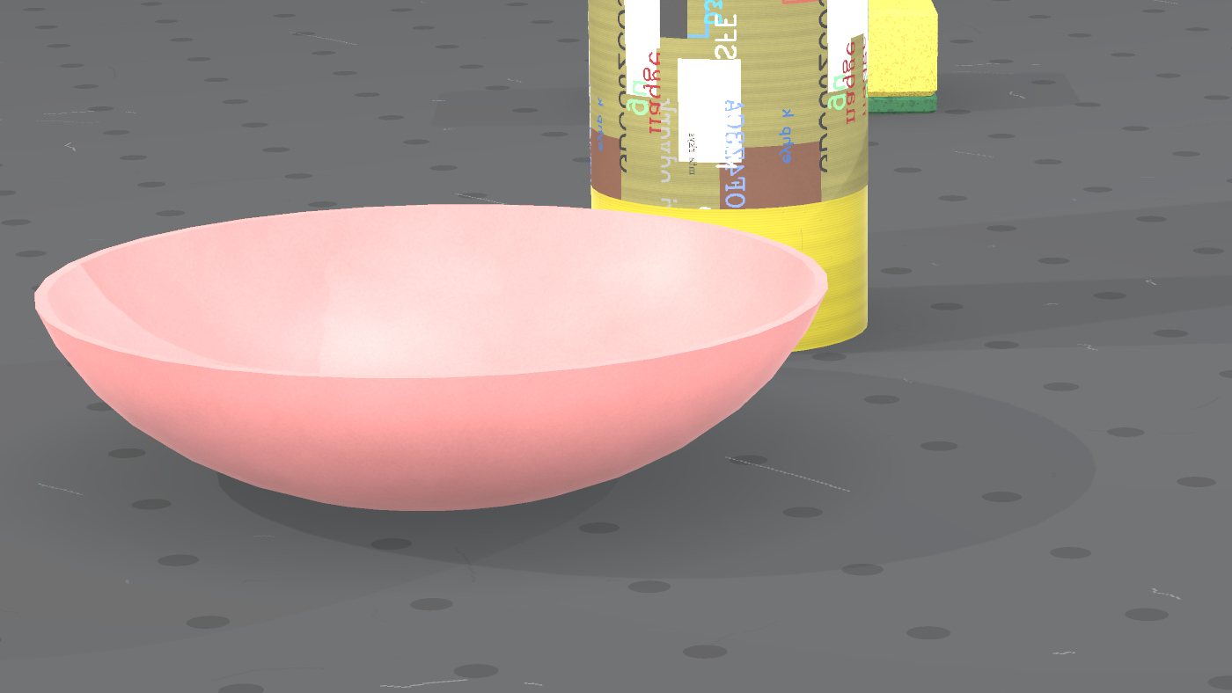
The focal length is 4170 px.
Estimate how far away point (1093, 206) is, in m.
1.305
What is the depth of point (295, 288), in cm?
107.7
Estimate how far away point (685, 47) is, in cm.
110.0
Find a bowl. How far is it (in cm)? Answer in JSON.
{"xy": [432, 323], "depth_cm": 108.0}
